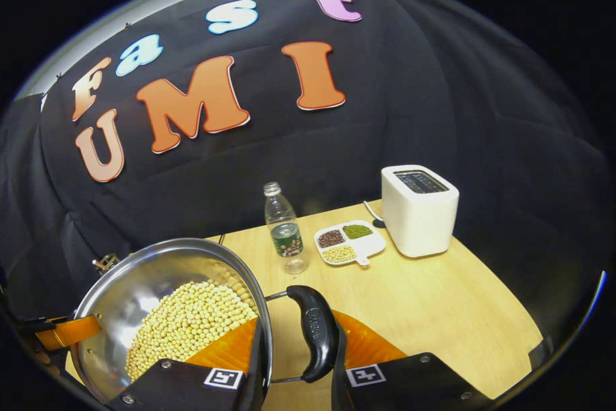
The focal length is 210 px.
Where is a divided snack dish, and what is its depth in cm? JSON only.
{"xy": [368, 243], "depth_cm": 47.6}
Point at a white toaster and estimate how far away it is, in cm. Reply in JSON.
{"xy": [419, 195], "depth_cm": 34.4}
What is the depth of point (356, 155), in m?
0.689
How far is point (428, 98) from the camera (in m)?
0.551
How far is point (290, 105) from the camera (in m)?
0.573
